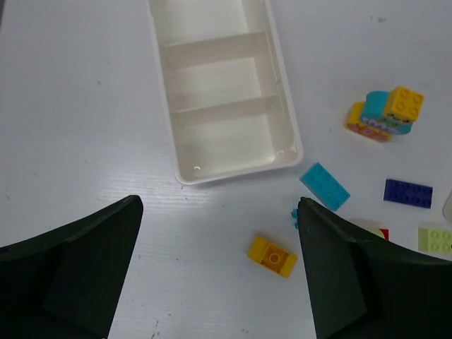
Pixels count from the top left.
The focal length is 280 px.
How far from the tips of my gripper is the cyan lego at x=320, y=183, in cm? Leave out the unit. 26.1
